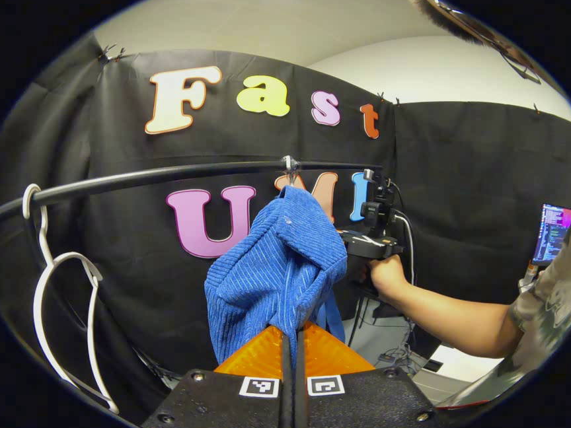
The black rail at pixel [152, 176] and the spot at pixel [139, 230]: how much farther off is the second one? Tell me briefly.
The spot at pixel [139, 230] sits 35.7 cm further back.
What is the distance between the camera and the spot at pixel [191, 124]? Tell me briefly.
The spot at pixel [191, 124] sits about 59.2 cm away.
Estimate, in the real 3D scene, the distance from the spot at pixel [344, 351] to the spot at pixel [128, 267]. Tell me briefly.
That's roughly 68.7 cm.
